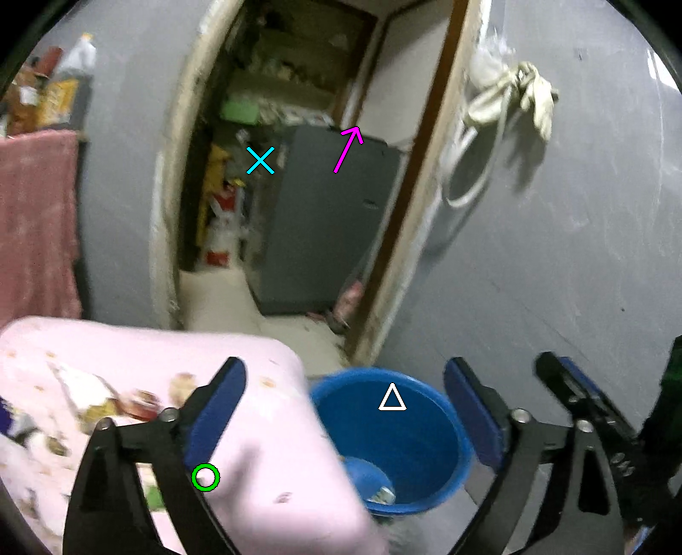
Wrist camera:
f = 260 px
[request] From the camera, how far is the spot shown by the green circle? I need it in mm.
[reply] 139
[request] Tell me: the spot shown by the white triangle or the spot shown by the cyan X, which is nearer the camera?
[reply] spot shown by the white triangle
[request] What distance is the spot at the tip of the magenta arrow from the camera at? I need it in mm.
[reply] 1509
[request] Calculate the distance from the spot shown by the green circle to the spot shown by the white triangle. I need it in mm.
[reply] 369
